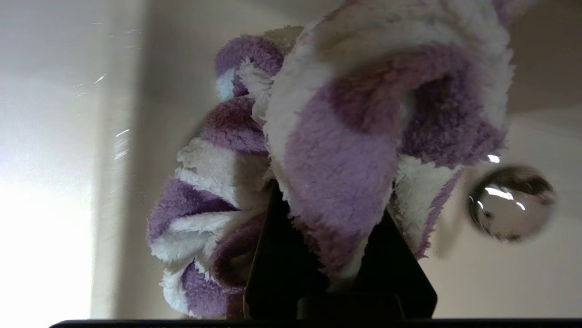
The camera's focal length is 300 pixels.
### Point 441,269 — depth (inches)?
Somewhere near 10.3 in.

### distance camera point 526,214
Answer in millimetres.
Point 526,214 sits about 258 mm away.

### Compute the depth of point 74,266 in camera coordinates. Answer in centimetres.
It's roughly 16.7 cm from the lens.

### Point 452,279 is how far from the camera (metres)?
Point 452,279 sits about 0.265 m away.

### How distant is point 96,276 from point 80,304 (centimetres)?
Approximately 2.4 cm.

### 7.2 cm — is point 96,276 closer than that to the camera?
No.

